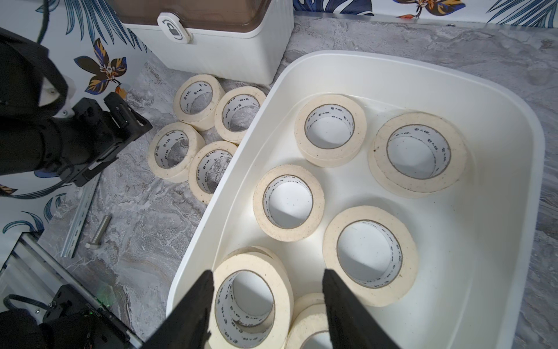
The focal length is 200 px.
Prompt: Would a ruler show the top roll near (x=322, y=115) as wider than 2 inches?
1. Yes 2. No
Response: 1

Prompt: The top roll near (x=322, y=115) is how far from the camera?
1. 30.7 inches 2. 14.9 inches
Response: 2

